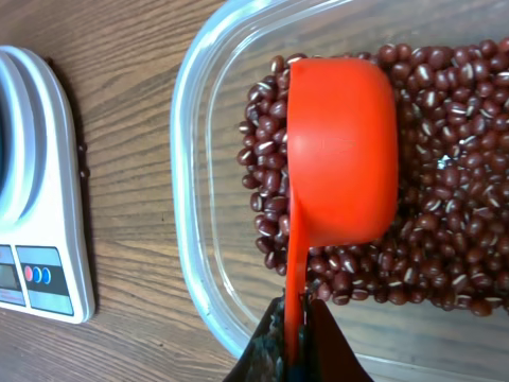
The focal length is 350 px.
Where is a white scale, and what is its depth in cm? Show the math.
Location: (28, 231)
Endpoints: (7, 47), (38, 316)
Apparent span = sqrt((38 - 7)^2 + (316 - 47)^2) = 271 px
Real span ≈ 21.5 cm
Distance from the camera = focal length * real span / apparent span = 350 * 21.5 / 271 = 27.8 cm
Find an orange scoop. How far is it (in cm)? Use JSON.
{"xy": [341, 143], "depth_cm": 9.8}
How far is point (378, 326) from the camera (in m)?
0.162
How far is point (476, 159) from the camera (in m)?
0.124
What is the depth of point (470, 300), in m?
0.113
